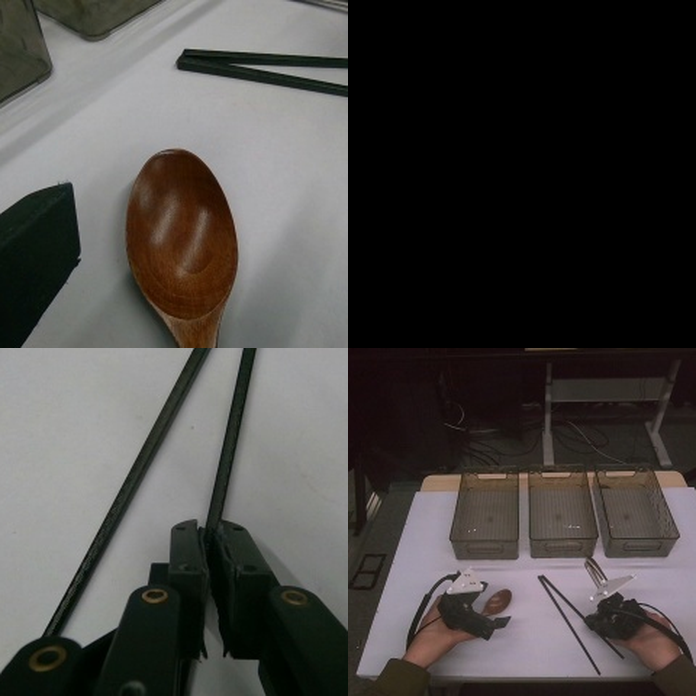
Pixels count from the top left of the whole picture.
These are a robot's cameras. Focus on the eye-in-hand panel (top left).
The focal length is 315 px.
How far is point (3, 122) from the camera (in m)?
0.156
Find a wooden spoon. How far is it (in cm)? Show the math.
Location: (181, 232)
Opposite edges: (127, 247), (237, 247)
Apparent size = 237 - 127 = 110 px
True size: about 4.2 cm
Distance = focal length * true size / apparent size = 315 * 4.2 / 110 = 12.0 cm
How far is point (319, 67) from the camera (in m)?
0.207
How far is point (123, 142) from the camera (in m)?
0.156
